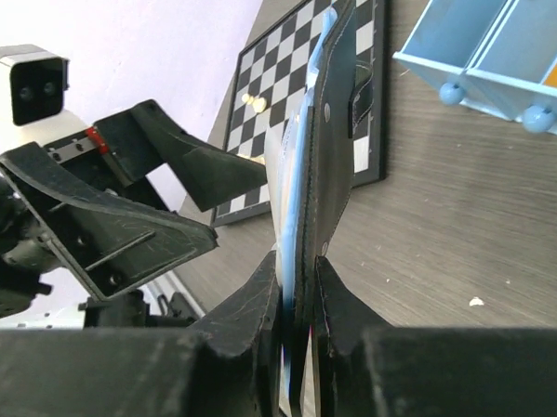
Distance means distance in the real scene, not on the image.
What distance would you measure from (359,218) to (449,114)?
128 millimetres

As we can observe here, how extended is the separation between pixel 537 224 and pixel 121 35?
0.697 metres

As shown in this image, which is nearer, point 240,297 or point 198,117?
point 240,297

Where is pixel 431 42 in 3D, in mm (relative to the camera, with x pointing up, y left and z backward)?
(135, -124, -318)

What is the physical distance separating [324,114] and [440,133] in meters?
0.264

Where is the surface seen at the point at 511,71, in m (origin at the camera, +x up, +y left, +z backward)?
(0.095, -0.161, -0.266)

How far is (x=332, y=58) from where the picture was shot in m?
0.134

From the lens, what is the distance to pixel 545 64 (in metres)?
0.277

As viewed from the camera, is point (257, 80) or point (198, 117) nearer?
point (257, 80)

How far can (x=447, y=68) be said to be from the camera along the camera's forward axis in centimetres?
26.4

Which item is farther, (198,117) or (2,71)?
(198,117)

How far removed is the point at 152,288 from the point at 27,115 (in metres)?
0.532

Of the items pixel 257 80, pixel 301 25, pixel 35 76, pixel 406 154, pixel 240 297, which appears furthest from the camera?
pixel 257 80

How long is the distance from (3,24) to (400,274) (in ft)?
2.221

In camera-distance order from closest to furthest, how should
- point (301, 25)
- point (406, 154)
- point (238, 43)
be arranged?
1. point (406, 154)
2. point (301, 25)
3. point (238, 43)

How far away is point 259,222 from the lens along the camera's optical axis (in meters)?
0.542

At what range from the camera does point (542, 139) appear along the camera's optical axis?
0.277 m

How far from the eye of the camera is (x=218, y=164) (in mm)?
314

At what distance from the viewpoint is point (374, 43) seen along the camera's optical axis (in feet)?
1.394

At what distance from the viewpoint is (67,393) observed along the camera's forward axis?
3.2 cm

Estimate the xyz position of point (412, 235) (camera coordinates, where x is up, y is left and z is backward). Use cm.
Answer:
(-2.4, -11.7, -34.3)

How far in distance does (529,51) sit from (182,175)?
270mm

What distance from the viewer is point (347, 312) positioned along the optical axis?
87mm
